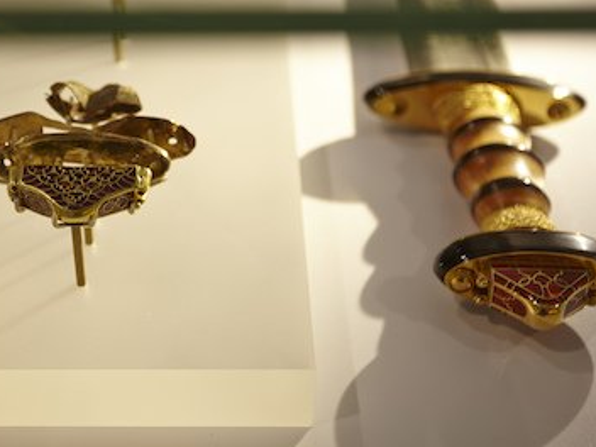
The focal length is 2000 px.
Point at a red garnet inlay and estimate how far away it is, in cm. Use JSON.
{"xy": [537, 285], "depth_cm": 89.6}
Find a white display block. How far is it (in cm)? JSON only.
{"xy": [146, 270], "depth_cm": 94.5}
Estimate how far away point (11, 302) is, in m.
0.928
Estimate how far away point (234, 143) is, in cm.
104.8
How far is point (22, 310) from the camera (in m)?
0.921
